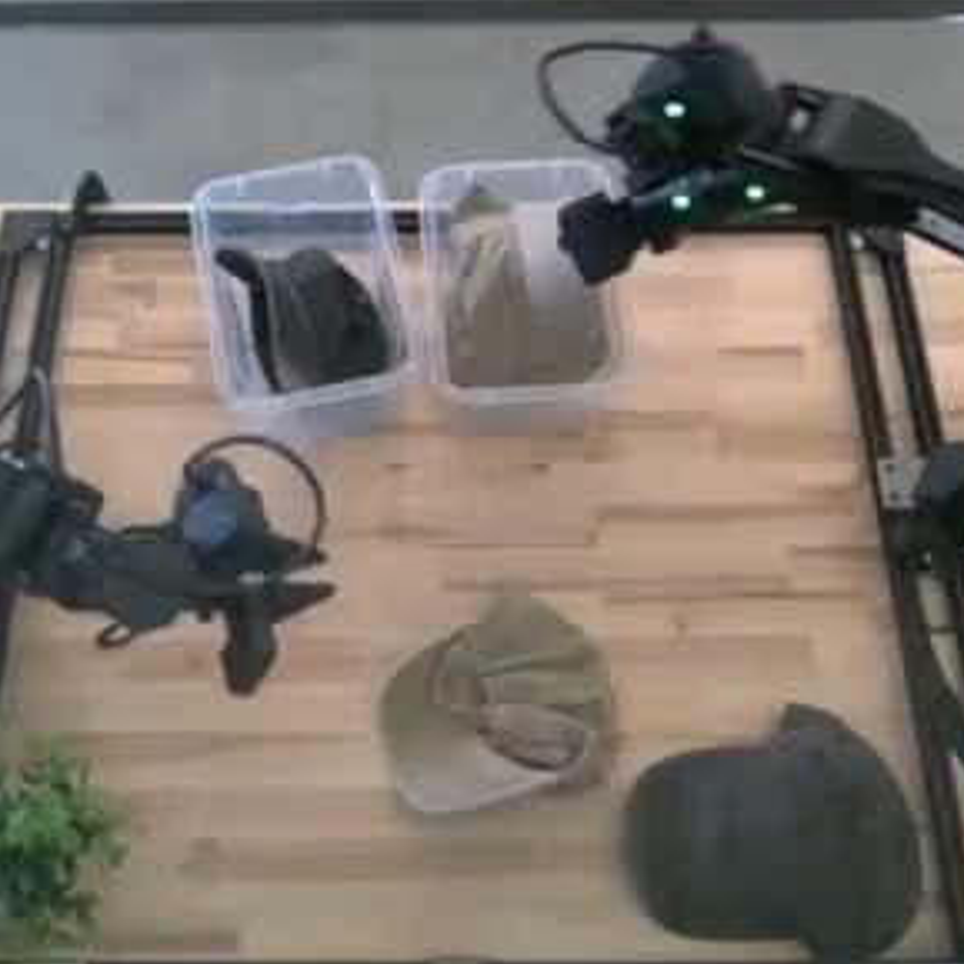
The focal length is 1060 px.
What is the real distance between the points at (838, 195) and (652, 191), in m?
0.155
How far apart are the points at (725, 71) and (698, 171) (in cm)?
9.2
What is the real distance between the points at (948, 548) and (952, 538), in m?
0.016
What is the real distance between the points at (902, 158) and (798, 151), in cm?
6.4
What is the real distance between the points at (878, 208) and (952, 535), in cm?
37.3
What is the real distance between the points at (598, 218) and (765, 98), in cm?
13.9
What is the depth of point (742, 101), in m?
0.709
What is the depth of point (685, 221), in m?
0.796
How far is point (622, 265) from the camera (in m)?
0.792
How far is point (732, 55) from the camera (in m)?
0.699
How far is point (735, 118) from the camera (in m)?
0.719
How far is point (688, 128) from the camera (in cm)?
73.0
